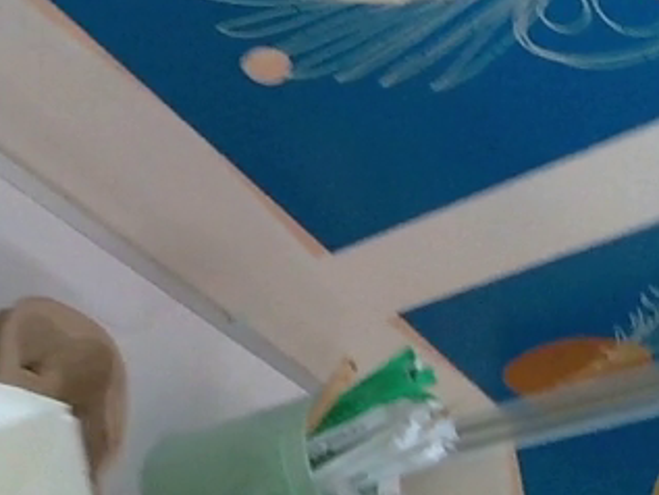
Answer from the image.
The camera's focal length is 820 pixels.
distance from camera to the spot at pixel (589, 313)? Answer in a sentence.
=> From the viewpoint of this photo, the spot at pixel (589, 313) is 90.1 centimetres away.
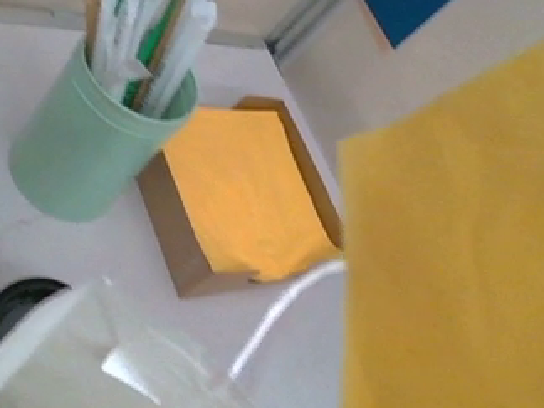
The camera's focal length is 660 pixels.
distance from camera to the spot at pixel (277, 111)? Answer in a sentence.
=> From the viewpoint of this photo, the spot at pixel (277, 111) is 79.2 centimetres away.
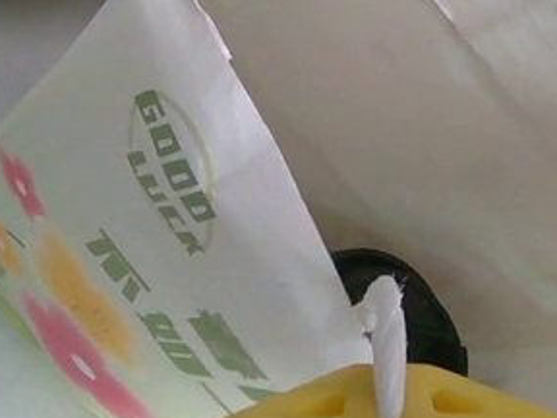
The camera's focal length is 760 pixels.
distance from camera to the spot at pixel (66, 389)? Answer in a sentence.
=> From the viewpoint of this photo, the spot at pixel (66, 389) is 37.0 centimetres away.
